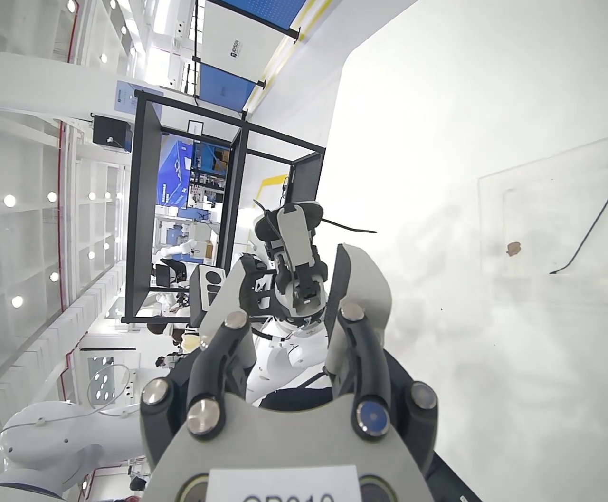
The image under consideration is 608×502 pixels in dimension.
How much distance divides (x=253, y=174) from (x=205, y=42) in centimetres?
180.6

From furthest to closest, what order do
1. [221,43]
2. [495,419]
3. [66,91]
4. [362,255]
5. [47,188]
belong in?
[47,188] → [221,43] → [66,91] → [495,419] → [362,255]

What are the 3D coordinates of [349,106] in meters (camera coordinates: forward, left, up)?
(0.484, -0.111, 0.290)

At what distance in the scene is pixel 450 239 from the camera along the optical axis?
266mm

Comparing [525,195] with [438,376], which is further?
[438,376]

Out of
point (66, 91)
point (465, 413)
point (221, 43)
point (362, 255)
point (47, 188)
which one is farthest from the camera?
point (47, 188)

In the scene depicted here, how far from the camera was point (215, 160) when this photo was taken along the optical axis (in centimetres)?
358.0

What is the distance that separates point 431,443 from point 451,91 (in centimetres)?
36.8

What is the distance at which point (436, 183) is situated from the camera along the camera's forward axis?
0.289 m

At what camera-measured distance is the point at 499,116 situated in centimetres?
22.6

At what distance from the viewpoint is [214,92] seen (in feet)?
12.383

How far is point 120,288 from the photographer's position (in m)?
4.692

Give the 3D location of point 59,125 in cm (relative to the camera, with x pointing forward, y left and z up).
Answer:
(318.0, 360.5, 176.8)

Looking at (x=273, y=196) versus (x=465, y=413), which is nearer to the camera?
(x=465, y=413)

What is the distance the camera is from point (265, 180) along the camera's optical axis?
2997 millimetres

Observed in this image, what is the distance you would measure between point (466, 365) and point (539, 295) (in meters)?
0.104

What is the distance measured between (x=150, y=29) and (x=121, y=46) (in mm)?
609

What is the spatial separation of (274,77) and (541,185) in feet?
13.131

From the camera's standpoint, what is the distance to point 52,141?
10.166 feet

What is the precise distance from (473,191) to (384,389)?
0.270 meters

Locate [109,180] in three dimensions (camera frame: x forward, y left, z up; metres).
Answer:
(4.353, 3.682, 1.196)

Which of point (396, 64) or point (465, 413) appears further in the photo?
point (396, 64)

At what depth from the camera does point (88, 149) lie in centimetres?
361.7
